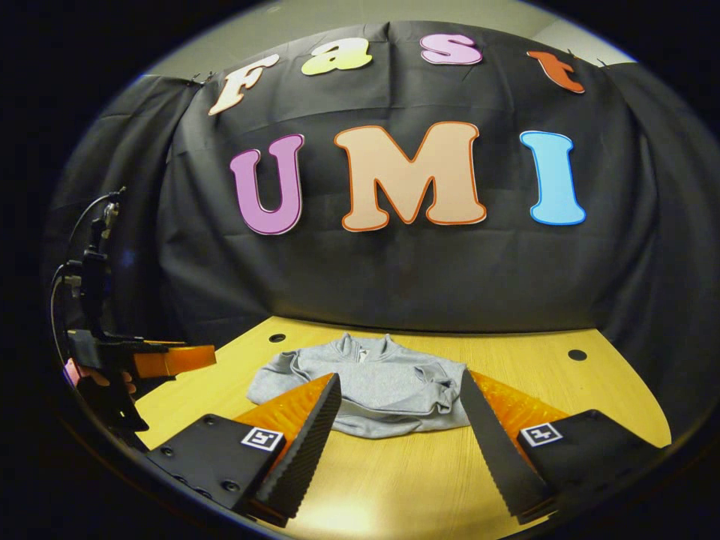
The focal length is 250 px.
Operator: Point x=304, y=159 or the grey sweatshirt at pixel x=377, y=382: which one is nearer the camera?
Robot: The grey sweatshirt at pixel x=377, y=382 is closer to the camera.
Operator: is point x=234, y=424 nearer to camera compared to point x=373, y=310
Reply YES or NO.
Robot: YES
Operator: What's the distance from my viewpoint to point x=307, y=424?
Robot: I'd say 3.3 inches.
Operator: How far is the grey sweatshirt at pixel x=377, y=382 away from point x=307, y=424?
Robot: Somewhere around 14.3 inches.
